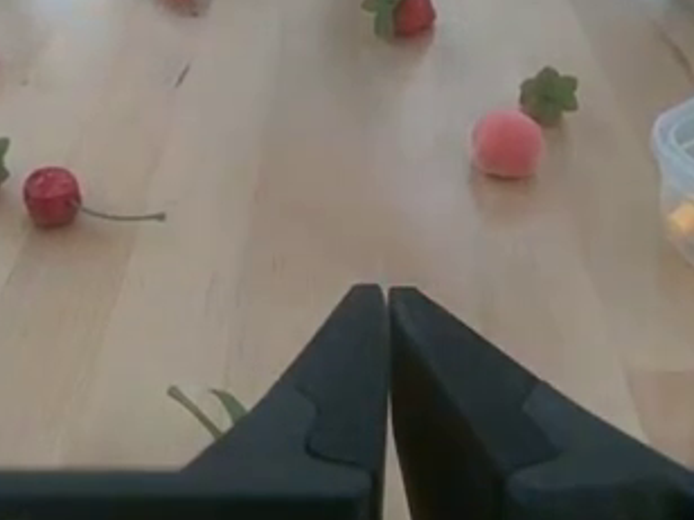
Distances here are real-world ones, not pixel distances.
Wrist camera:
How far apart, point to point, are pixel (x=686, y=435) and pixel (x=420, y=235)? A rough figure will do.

12 cm

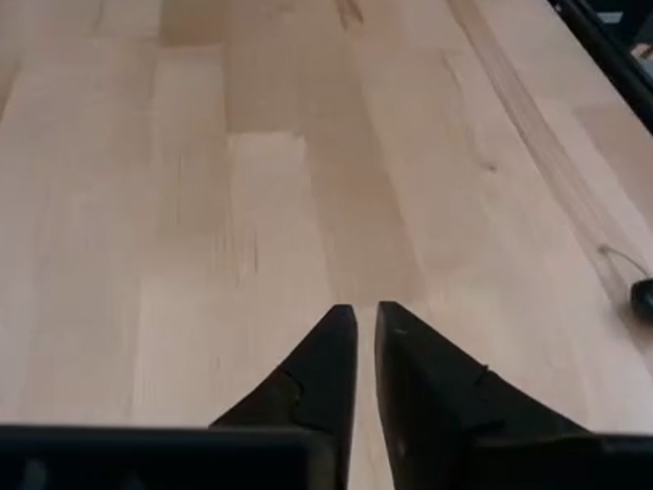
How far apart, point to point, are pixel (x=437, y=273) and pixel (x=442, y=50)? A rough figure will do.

21 cm

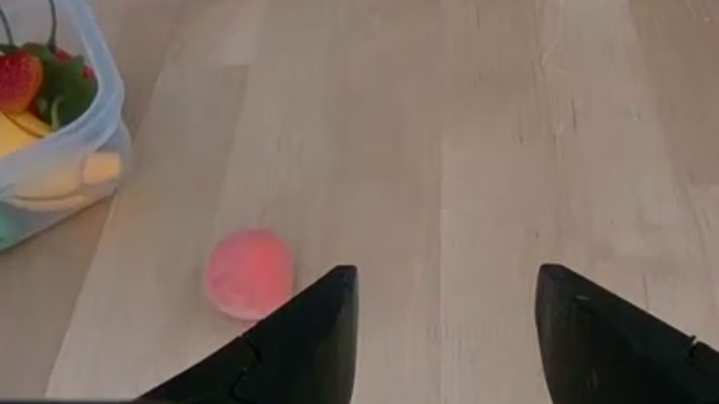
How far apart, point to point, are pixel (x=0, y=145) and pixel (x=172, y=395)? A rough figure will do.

22 cm

